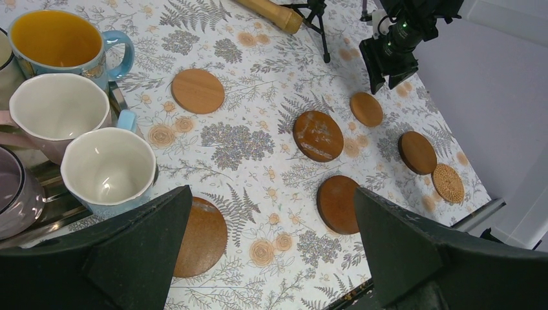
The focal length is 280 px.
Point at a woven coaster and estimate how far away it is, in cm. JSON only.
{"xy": [446, 179], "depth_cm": 66.3}
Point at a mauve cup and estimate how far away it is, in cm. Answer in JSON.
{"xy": [21, 190], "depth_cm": 26.6}
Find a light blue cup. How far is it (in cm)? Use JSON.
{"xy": [109, 159], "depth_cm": 30.7}
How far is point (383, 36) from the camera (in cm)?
56.3
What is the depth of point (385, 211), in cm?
10.7
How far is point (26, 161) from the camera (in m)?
0.348
